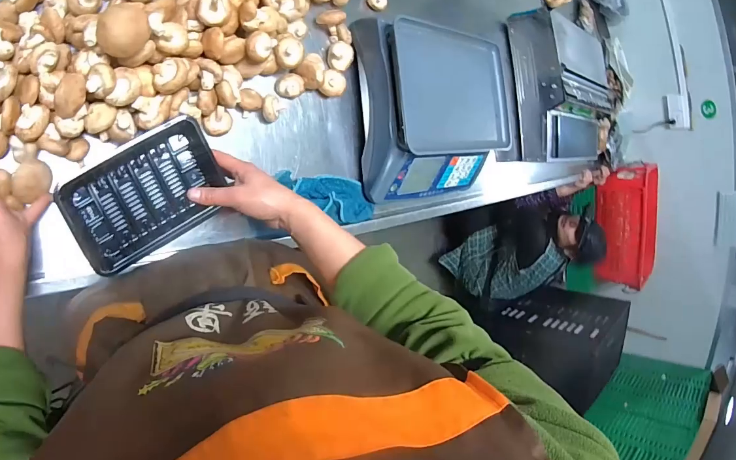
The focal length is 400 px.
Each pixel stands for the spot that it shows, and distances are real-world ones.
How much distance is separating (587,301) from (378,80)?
1.778 metres

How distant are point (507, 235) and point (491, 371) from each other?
1481 mm

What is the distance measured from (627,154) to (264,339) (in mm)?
2221

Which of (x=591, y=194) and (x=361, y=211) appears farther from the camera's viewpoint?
(x=591, y=194)

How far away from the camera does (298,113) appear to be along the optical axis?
658 mm

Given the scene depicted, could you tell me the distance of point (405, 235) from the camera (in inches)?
79.63

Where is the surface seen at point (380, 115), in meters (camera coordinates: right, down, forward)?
(0.025, -0.194, 0.667)

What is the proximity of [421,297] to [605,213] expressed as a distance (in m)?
1.714

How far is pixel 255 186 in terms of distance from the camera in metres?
0.458

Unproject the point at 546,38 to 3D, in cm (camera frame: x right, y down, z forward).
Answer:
(52.3, -51.6, 95.6)

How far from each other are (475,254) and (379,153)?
3.965 feet

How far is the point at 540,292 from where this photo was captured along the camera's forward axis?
2.043m

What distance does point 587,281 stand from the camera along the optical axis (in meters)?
1.804

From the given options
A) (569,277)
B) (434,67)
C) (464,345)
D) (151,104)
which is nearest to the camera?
(464,345)

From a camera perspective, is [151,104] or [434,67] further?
[434,67]

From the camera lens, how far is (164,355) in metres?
0.234

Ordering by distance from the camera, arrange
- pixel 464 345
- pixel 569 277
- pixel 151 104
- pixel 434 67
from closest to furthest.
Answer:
pixel 464 345
pixel 151 104
pixel 434 67
pixel 569 277

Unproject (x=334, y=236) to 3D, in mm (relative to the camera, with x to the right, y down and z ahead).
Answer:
(-37, 7, 454)

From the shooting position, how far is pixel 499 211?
5.795 ft

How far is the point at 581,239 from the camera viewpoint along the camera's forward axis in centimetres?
140.3

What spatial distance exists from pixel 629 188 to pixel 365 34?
160.4 centimetres

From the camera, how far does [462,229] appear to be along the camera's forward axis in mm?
1890

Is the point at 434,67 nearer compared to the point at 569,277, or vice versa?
the point at 434,67
